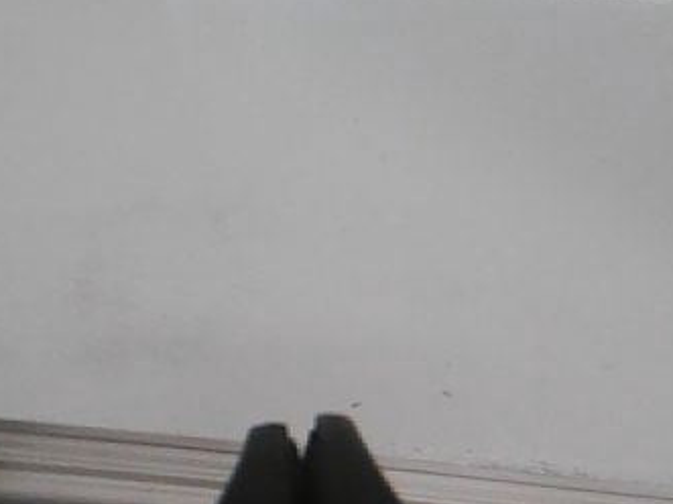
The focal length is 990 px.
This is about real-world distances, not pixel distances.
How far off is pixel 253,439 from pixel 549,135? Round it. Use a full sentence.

Between pixel 549,135 and pixel 253,439, the distance is 7 inches.

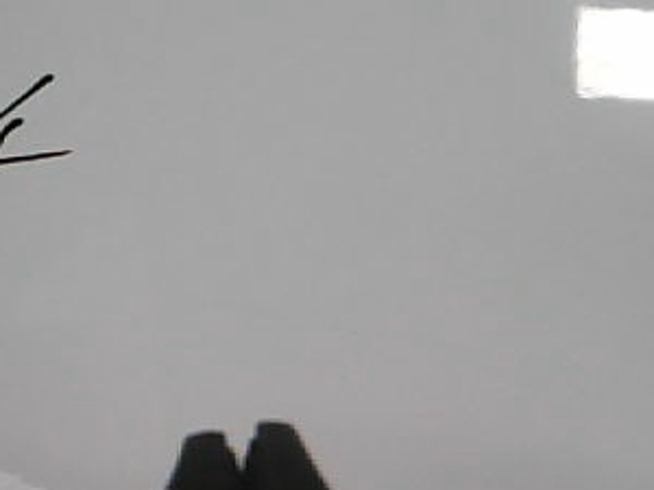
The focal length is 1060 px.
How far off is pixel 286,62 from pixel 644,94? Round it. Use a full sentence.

Between pixel 644,94 and pixel 286,62, the distance is 5 inches.

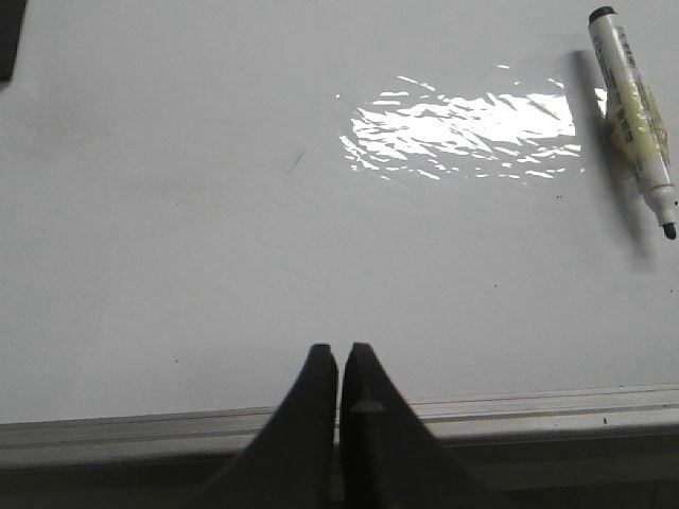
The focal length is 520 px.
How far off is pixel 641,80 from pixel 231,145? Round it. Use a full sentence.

Between pixel 231,145 and pixel 641,80, the distance is 9 inches.

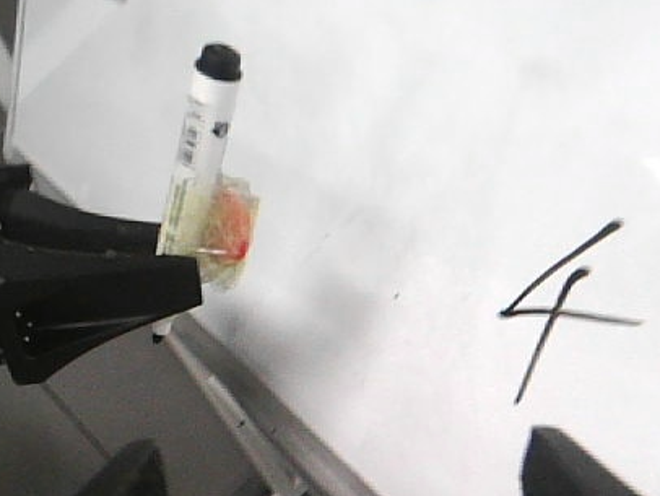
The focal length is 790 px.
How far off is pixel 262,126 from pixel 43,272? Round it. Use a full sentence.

Between pixel 43,272 and pixel 262,126, the distance is 8 inches.

